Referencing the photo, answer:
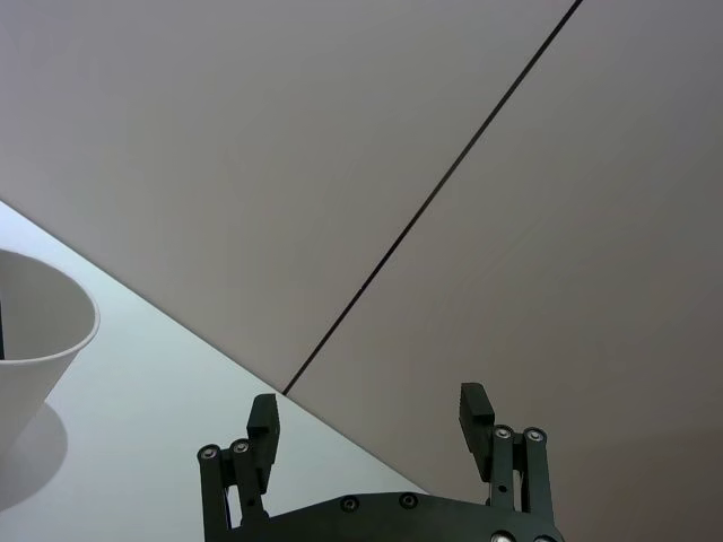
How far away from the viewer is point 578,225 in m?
0.369

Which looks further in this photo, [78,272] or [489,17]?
[78,272]

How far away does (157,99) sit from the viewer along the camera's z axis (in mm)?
406

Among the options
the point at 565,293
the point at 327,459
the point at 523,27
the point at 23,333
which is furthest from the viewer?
the point at 327,459

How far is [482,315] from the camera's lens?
40.6cm

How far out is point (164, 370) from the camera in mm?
396

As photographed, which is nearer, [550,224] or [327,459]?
[550,224]

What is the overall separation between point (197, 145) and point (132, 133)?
6.6 cm

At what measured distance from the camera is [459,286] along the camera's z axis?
403 mm

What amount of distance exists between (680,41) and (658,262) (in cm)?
16.6

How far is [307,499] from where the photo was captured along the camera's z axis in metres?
0.378

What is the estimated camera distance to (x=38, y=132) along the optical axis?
0.436 m

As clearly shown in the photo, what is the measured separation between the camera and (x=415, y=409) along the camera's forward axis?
447 millimetres

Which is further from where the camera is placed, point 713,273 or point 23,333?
point 713,273

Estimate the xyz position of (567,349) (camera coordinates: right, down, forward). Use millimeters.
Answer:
(189, 70, 399)

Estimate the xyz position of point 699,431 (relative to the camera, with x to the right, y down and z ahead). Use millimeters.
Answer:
(307, 144, 395)

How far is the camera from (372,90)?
1.217 ft

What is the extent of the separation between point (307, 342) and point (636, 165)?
32.7 centimetres

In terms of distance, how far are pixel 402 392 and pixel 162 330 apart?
0.806 feet

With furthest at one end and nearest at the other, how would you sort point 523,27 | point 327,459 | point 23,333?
point 327,459, point 523,27, point 23,333

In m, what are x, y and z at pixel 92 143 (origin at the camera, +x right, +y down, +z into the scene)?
(-0.259, -0.124, 0.430)

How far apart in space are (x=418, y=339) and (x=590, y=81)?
25.8 centimetres

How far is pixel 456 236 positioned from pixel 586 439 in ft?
0.765
